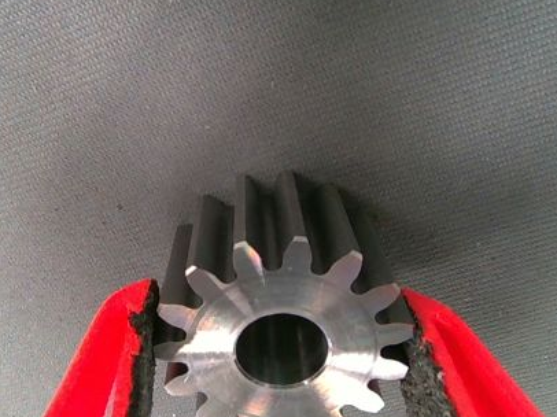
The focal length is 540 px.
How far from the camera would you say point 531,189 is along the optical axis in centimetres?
10.2

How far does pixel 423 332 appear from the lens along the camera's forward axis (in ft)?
0.29

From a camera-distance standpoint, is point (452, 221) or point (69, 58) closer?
point (69, 58)

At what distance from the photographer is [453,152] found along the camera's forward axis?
3.85 inches

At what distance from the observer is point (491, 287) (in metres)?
0.11

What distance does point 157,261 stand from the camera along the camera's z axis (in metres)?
0.10

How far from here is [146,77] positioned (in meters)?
0.09

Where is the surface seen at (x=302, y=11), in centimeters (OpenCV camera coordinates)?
(0.4, -3.1, 8.4)

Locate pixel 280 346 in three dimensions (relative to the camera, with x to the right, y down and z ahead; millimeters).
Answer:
(0, 23, 91)

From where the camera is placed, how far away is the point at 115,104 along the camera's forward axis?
0.292 ft

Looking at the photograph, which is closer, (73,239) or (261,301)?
(261,301)

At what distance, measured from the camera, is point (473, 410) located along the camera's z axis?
74 mm

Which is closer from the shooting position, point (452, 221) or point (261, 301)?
point (261, 301)

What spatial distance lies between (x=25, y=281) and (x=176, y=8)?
63 millimetres

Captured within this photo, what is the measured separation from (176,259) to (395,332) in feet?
0.12

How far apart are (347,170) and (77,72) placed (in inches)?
1.98

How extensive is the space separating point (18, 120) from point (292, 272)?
0.179 feet

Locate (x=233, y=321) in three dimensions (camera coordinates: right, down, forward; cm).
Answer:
(-0.7, 1.7, 8.1)

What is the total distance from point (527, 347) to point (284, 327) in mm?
59

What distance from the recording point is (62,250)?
102mm

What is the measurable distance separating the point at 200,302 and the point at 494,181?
0.06 metres
